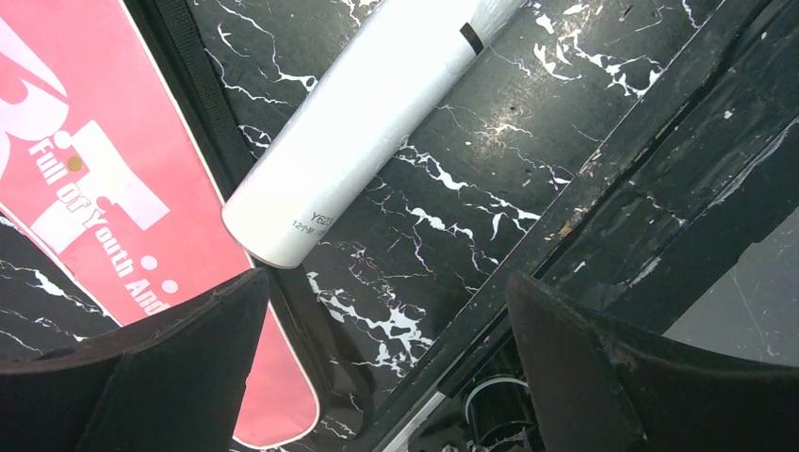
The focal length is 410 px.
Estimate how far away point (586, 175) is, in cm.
30.8
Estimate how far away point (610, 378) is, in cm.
7.9
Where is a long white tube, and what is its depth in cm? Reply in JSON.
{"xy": [412, 51], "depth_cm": 22.4}
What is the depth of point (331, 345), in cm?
35.8
